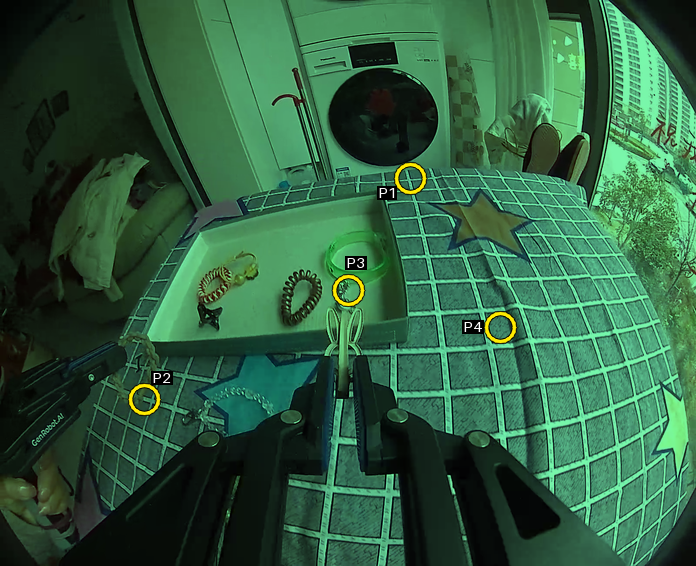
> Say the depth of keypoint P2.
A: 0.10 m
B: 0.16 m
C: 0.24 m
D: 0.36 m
C: 0.24 m
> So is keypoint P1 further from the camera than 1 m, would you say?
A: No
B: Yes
A: No
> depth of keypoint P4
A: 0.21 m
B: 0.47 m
A: 0.21 m
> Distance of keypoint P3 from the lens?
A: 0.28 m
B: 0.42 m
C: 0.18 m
A: 0.28 m
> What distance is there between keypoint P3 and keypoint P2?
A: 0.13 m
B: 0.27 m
B: 0.27 m
